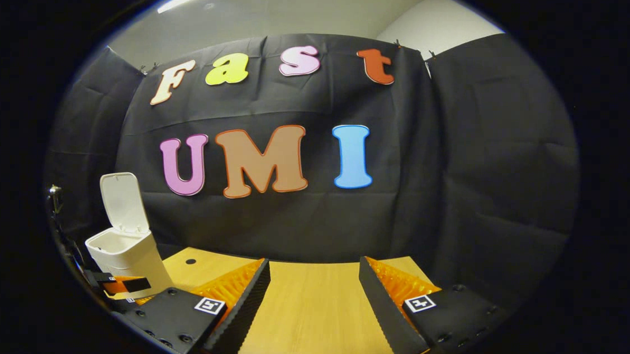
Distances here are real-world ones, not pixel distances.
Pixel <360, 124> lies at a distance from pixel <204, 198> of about 73.1 cm.
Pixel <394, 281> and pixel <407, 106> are 84.8 cm apart.
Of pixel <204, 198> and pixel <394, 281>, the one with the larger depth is pixel <204, 198>.
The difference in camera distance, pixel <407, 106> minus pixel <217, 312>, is 65.8 cm.
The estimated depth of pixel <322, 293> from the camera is 44.1 cm.
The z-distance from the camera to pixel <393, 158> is 68.7 cm.
